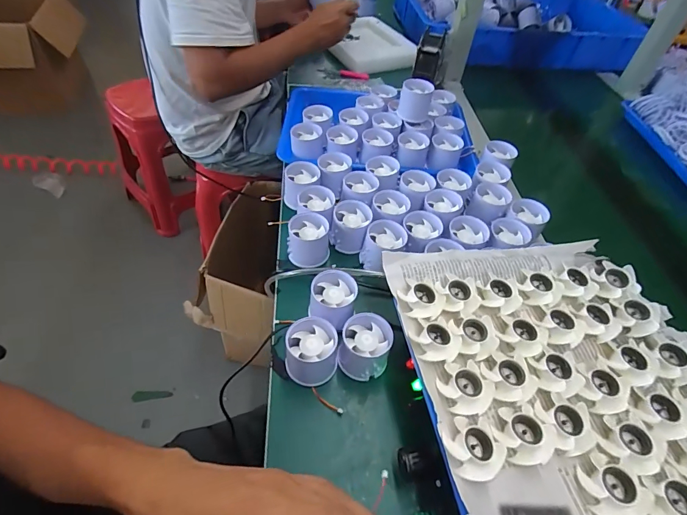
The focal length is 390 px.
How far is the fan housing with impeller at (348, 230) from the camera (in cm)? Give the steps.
Opposite edges: (351, 199), (351, 254)
Physical span ≈ 7.6 cm
Apparent span = 254 - 199 = 55 px
Depth = focal length · physical span / apparent span = 390 · 7.6 / 55 = 53.9 cm
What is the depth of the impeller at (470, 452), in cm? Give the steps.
Opposite edges: (445, 449), (507, 449)
Physical span ≈ 4.5 cm
Apparent span = 507 - 445 = 62 px
Depth = focal length · physical span / apparent span = 390 · 4.5 / 62 = 28.3 cm
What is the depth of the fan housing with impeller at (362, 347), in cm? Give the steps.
Opposite edges: (365, 312), (365, 381)
Physical span ≈ 7.4 cm
Apparent span = 381 - 312 = 69 px
Depth = focal length · physical span / apparent span = 390 · 7.4 / 69 = 41.8 cm
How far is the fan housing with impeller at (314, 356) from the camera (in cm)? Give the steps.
Opposite edges: (311, 316), (311, 387)
Physical span ≈ 7.5 cm
Apparent span = 387 - 316 = 71 px
Depth = focal length · physical span / apparent span = 390 · 7.5 / 71 = 41.2 cm
